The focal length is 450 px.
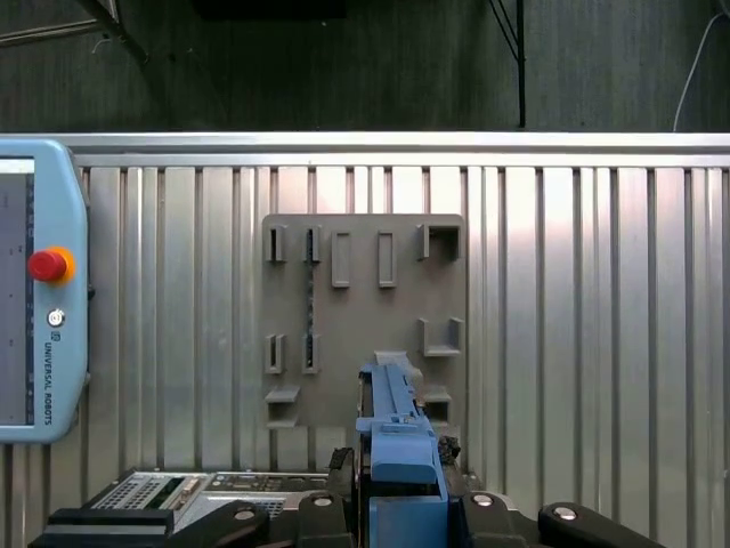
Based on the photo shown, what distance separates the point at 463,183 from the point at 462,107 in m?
0.920

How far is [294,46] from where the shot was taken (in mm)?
1293

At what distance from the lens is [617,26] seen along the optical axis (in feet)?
4.276

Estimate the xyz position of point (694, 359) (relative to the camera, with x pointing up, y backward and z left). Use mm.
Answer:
(-83, -471, -349)

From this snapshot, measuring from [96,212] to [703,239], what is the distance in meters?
0.638

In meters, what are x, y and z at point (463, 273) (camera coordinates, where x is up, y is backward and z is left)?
(0.007, -0.466, -0.103)

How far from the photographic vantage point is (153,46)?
129.6 cm

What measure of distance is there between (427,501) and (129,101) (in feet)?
4.849

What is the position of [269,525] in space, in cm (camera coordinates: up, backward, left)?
(-5.9, -10.9, 2.3)

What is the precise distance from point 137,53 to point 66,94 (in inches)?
9.91

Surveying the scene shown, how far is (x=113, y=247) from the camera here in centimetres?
46.7

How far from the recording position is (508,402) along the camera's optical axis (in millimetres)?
471

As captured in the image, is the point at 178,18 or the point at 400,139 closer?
the point at 400,139

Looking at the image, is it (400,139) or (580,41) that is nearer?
(400,139)

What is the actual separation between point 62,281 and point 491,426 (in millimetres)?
449

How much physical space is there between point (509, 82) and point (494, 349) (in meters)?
1.079

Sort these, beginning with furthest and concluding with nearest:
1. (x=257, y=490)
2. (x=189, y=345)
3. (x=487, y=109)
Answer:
1. (x=487, y=109)
2. (x=189, y=345)
3. (x=257, y=490)

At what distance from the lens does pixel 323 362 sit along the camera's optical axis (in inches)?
18.11

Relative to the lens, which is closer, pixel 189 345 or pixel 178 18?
pixel 189 345

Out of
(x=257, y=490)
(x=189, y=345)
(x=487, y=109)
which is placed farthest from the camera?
(x=487, y=109)

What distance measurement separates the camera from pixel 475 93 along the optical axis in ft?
4.233

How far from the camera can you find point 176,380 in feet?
1.530

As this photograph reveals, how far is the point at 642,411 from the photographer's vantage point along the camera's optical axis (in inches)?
18.53
